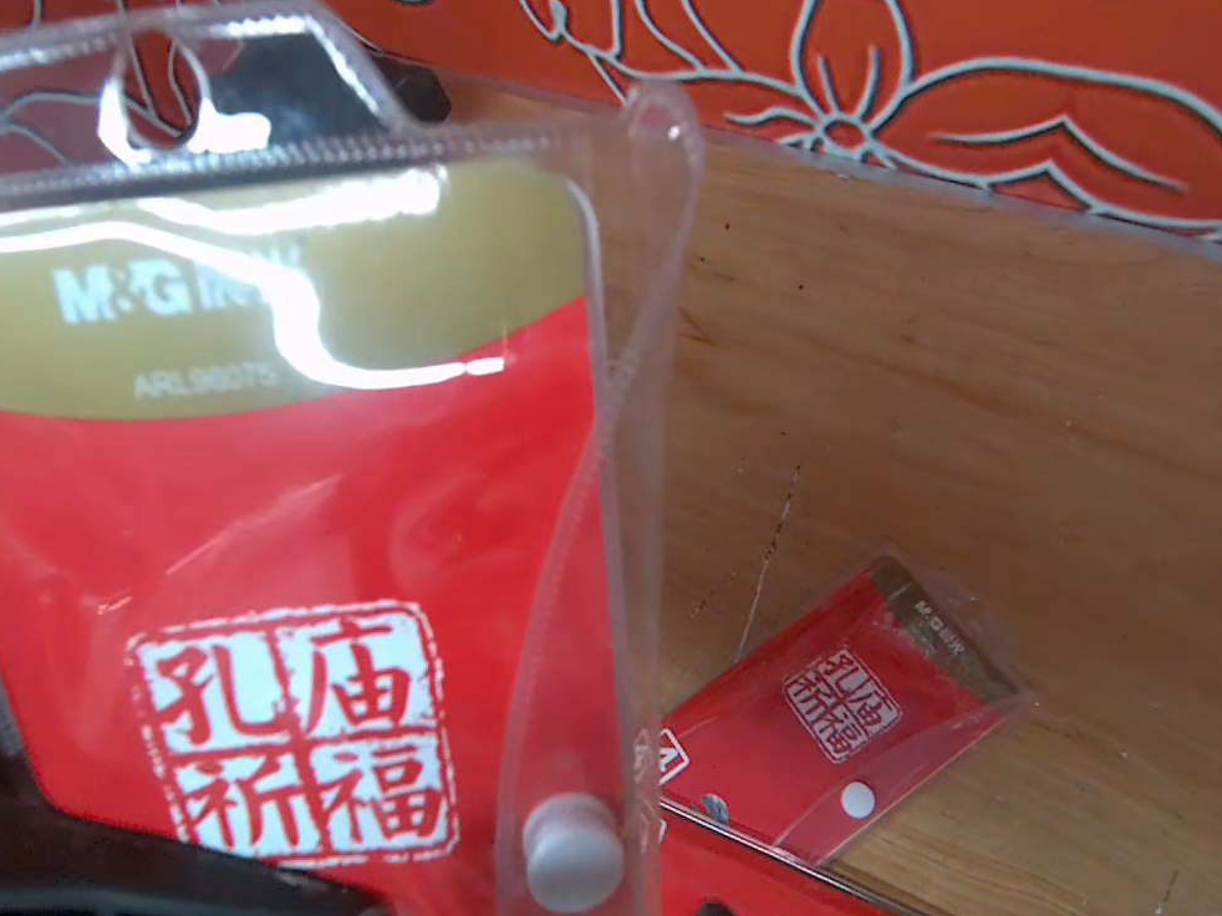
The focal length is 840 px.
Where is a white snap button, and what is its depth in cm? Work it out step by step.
Pixel: (574, 846)
Opposite edges: (567, 794), (580, 913)
Span in pixels = √((580 - 567)² + (913 - 794)²) = 120 px
Physical span ≈ 1.5 cm
Depth = focal length · physical span / span in pixels = 840 · 1.5 / 120 = 10.5 cm
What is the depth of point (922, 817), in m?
0.334
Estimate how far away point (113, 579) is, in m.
0.095
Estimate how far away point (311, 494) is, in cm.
9.1
